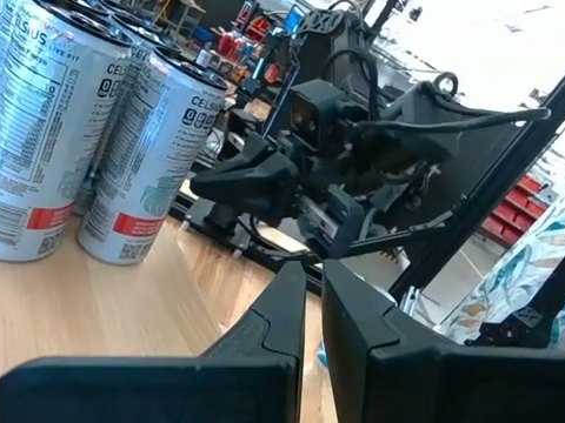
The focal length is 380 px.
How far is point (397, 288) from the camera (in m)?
0.72
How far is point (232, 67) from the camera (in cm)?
211.4
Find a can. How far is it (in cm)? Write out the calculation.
Pixel: (160, 134)
Edges: (111, 145), (184, 178)
Apparent size = √((184 - 111)² + (178 - 145)²) = 80 px
Real size ≈ 5.3 cm
Depth = focal length × real size / apparent size = 380 × 5.3 / 80 = 25.2 cm
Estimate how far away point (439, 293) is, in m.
3.77
